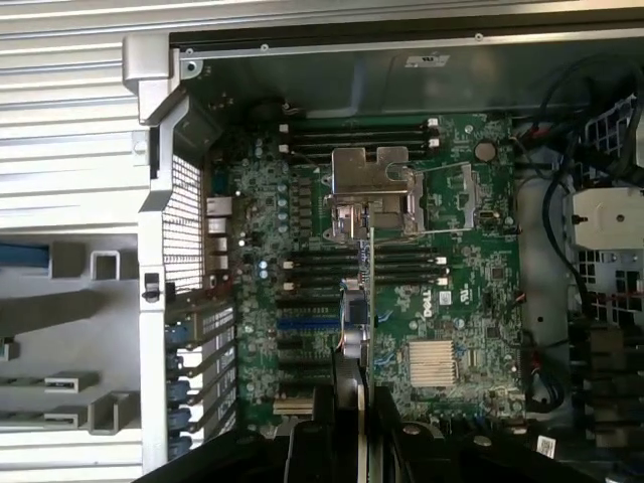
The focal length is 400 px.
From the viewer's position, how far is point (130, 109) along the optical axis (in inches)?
17.24

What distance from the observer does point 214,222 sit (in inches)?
14.84

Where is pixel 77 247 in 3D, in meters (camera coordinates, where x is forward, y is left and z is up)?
(0.427, 0.264, -0.001)

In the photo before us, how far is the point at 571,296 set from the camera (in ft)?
1.311

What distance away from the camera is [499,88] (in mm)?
343

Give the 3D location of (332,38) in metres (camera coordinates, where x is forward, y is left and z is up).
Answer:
(0.262, -0.008, 0.138)

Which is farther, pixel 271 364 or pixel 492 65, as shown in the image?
pixel 271 364

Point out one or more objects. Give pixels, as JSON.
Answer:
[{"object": "card", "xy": [371, 302]}]

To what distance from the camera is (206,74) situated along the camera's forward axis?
277 millimetres

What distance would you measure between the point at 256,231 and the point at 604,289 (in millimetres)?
334

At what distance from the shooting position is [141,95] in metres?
0.265

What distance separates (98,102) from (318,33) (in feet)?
1.006

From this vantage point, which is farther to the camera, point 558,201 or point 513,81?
point 558,201

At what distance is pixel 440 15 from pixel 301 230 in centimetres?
26.8

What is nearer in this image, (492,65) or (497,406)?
(492,65)

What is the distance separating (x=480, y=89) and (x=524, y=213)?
13.6cm

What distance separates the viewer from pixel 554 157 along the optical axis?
0.399 m

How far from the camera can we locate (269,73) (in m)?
0.298
